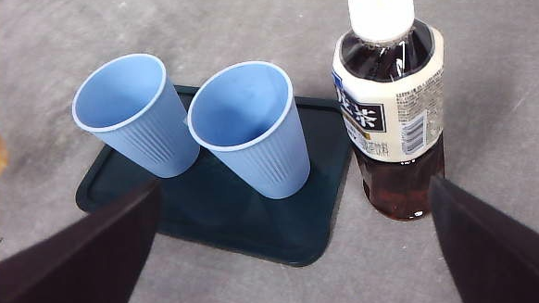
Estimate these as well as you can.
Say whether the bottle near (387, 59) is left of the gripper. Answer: nope
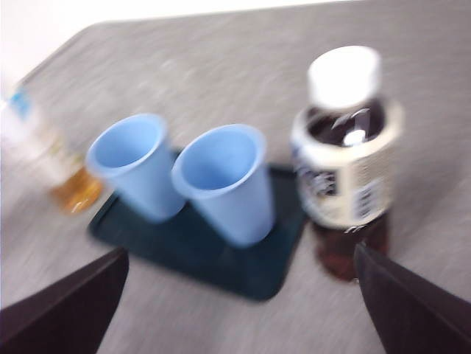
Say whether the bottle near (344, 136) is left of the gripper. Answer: nope
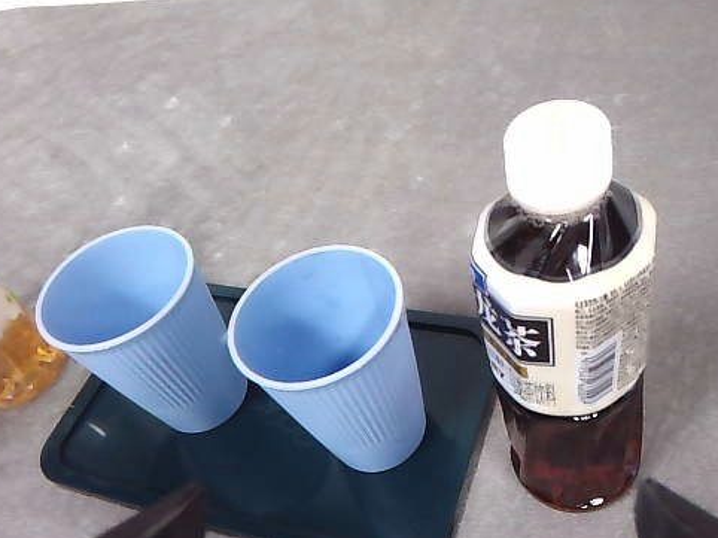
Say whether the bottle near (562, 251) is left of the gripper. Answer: nope
